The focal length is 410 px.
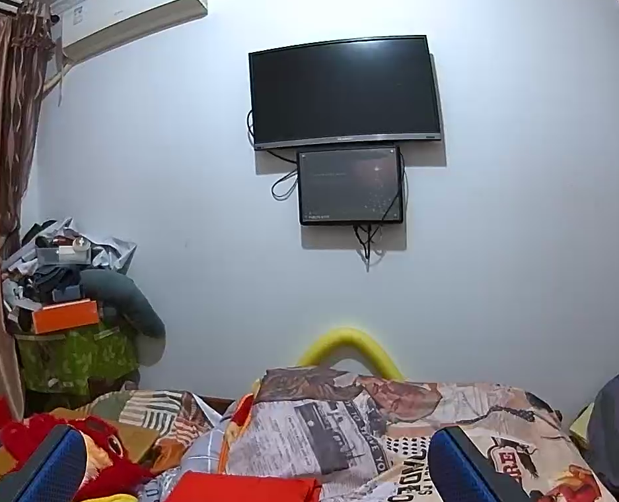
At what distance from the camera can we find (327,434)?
713mm

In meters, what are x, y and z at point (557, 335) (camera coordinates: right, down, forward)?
(1.028, 0.294, 1.418)

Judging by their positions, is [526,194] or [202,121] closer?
[526,194]

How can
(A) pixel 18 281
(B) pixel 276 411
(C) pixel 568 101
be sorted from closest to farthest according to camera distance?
1. (B) pixel 276 411
2. (C) pixel 568 101
3. (A) pixel 18 281

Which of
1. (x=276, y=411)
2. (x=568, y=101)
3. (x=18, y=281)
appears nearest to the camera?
(x=276, y=411)

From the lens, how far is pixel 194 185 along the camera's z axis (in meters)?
1.715

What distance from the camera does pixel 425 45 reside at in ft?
4.600

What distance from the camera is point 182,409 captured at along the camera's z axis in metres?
1.073

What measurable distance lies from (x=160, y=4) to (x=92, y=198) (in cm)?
103.3

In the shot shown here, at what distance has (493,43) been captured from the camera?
140.2 cm

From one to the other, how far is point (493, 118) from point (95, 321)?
1757mm

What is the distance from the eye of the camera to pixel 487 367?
1492 mm

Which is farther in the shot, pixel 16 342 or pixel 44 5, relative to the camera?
pixel 44 5

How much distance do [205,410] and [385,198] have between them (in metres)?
0.952

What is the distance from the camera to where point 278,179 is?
1635mm

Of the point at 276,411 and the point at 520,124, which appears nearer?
the point at 276,411

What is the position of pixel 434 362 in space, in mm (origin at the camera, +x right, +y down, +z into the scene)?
(510, 428, 1539)

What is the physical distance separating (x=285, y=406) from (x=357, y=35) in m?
1.448

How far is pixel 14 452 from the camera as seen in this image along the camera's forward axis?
52.3cm

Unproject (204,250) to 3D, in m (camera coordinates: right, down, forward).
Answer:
(-0.452, -0.008, 1.727)

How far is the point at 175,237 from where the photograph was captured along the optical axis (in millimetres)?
1752

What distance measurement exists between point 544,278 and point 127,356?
1.835m

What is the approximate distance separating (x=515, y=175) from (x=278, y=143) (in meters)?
0.930
